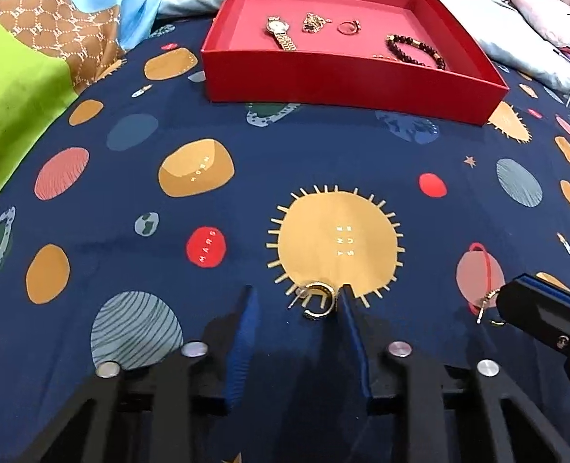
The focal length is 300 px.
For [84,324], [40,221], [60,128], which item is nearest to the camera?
[84,324]

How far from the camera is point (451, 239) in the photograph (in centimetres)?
14.9

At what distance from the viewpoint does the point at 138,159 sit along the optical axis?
171 mm

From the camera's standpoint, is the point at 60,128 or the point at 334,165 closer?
the point at 334,165

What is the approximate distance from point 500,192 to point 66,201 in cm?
29.2

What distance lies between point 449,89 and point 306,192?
0.459 ft

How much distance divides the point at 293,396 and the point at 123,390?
0.225 ft

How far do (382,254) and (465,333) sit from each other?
6.0 centimetres

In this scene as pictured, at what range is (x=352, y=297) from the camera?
4.37 inches

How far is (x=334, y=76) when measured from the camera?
18.1cm

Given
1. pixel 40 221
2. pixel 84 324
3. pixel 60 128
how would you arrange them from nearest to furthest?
pixel 84 324
pixel 40 221
pixel 60 128

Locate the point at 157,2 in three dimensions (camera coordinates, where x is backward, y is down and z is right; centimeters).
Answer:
(-30.0, -32.0, -18.6)

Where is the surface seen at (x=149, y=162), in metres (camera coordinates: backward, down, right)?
(-0.170, -0.042, -0.086)

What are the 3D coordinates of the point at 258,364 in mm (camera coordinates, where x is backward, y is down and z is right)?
(-114, 55, -11)

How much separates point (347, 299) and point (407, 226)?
0.065 metres

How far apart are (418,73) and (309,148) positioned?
97 mm

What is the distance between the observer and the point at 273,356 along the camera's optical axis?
116 mm

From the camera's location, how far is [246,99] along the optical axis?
0.661 feet

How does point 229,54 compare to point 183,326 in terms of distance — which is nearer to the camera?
point 183,326

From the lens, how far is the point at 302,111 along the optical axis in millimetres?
200

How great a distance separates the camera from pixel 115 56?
0.266 meters

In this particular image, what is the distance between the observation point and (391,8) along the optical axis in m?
0.299

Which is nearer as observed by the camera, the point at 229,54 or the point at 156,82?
the point at 229,54
